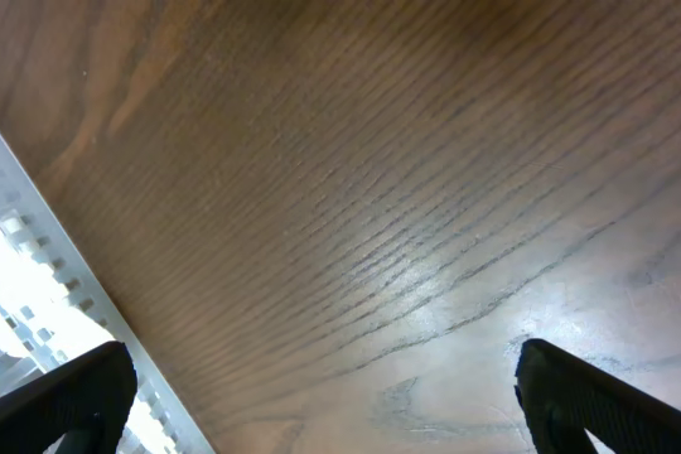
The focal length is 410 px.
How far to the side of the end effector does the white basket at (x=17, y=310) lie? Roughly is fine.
Left by 0.15 m.
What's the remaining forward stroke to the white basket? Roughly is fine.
0.09 m.
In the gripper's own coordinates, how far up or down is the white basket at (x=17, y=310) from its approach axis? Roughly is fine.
Down by 0.05 m.
